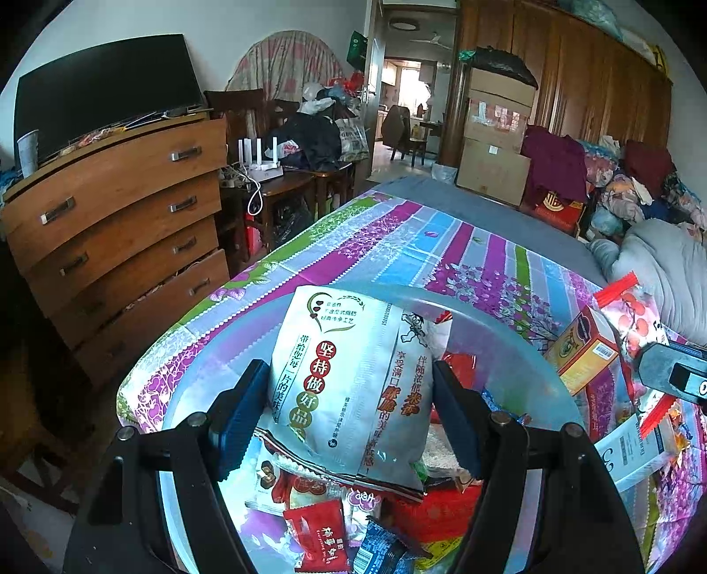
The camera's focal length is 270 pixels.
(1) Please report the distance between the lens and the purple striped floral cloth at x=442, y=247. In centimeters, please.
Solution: ~65.5cm
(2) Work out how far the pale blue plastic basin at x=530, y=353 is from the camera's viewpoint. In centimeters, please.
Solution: ~23.9cm
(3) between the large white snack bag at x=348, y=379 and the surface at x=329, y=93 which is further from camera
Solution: the surface at x=329, y=93
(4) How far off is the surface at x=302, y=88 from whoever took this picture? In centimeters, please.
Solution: ~153.3cm
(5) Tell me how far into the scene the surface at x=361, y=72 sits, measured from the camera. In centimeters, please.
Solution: ~173.6cm
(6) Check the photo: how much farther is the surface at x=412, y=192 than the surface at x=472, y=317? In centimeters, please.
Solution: ~70.8cm
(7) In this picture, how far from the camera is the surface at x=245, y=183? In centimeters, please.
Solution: ~106.7cm
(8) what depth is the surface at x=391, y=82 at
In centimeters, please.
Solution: ~345.1cm
